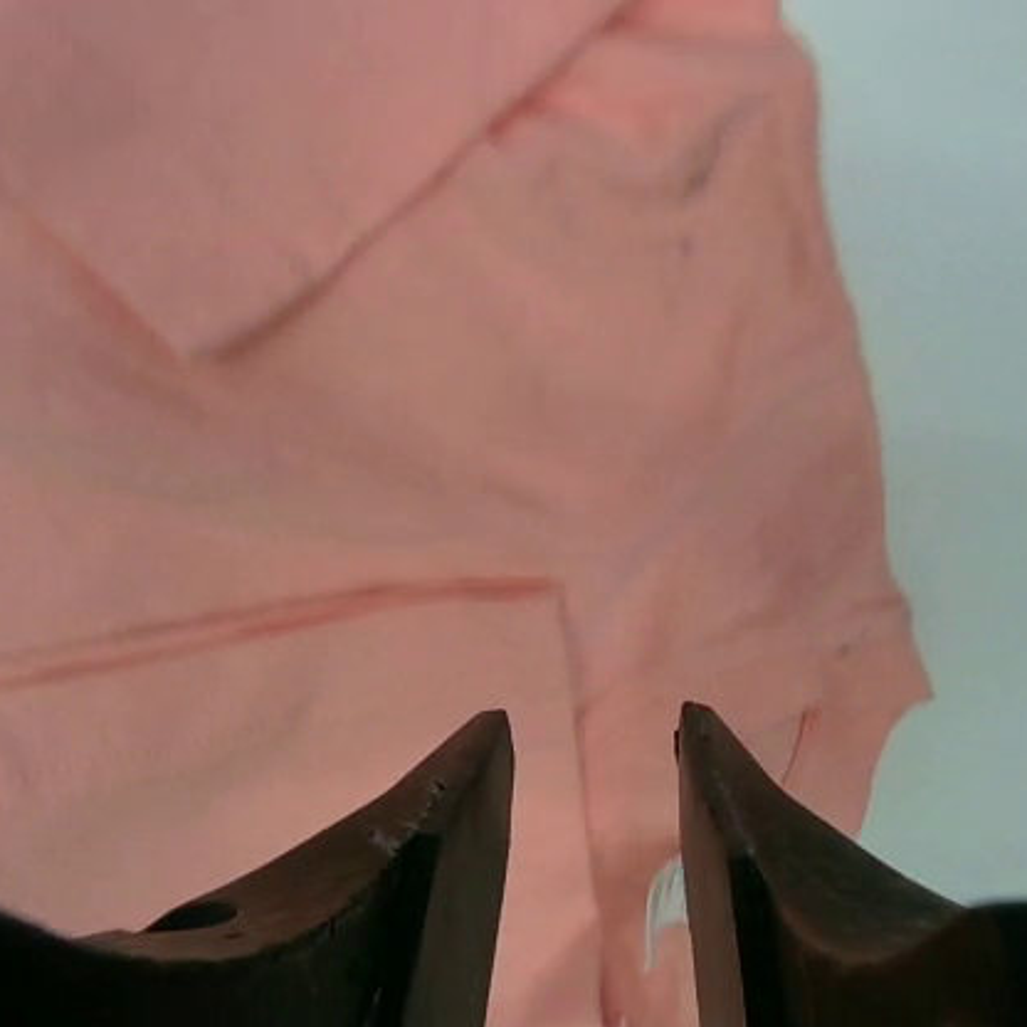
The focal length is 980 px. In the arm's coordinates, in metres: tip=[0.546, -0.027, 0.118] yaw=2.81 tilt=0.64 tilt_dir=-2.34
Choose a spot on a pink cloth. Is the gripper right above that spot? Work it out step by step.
Pink cloth: pixel (336, 376)
Where the gripper would land: (507, 592)
Gap right in the image ~ -0.032 m
Gap up in the image ~ 0.048 m
Image right, in the arm's axes = (cos(yaw), sin(yaw)) = (cos(2.81), sin(2.81)) = (-0.946, 0.326)
Image up, in the arm's axes = (-sin(yaw), cos(yaw)) = (-0.326, -0.946)
Move = gap right * image right + gap up * image up = -0.032 * (-0.946, 0.326) + 0.048 * (-0.326, -0.946) = (0.015, -0.056) m
Target = tip + move = (0.546, -0.027) + (0.015, -0.056) = (0.561, -0.083) m
Distance to move = sqrt(0.015**2 + (-0.056)**2) = 0.058 m
Lined up (within 0.02 m)? 0.058 >= 0.02, so no
